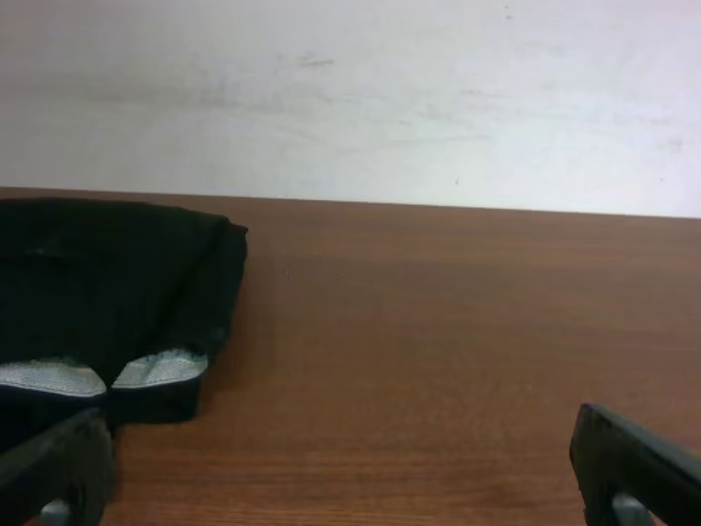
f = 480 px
Question: how far the shorts located at 38,285 from the strip located at 16,376
Give it in millimetres.
Answer: 71 mm.

Question: need distance the point at 97,471 to the point at 319,285
Give it in millimetres.
Answer: 365 mm.

Question: Of the strip located at 16,376 and the shorts located at 38,285, which lies nearer to the camera?
Answer: The strip.

Question: please estimate depth for the point at 399,363
Give it in millimetres.
Answer: 364 mm.

Question: If you measured from the camera, would the point at 260,441 or the point at 584,269 be closer?
Answer: The point at 260,441.

Question: The point at 97,471 or the point at 319,285, farther from camera?
Answer: The point at 319,285.

